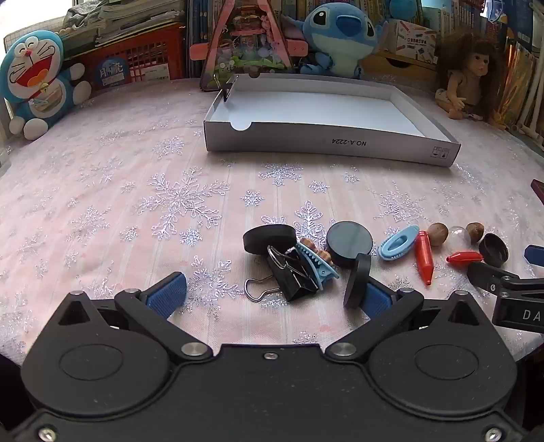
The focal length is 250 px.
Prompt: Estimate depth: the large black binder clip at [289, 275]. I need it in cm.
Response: 14cm.

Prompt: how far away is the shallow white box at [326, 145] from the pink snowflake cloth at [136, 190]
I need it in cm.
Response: 19cm.

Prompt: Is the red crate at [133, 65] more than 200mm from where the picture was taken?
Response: Yes.

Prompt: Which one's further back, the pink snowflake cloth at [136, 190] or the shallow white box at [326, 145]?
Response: The shallow white box.

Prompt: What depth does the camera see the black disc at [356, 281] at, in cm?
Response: 12cm.

